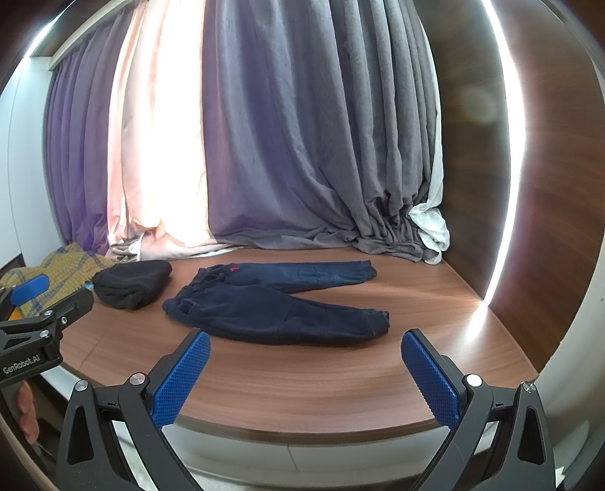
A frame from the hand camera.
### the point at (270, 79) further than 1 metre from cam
no

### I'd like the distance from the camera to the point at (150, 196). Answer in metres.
Its depth is about 0.640 metres.

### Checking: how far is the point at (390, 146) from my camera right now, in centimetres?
Estimated at 56.9 centimetres.

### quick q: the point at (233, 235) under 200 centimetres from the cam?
yes

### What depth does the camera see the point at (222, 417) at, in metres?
Around 0.257 metres.

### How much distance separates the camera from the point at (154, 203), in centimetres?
I'd say 66.1 centimetres.

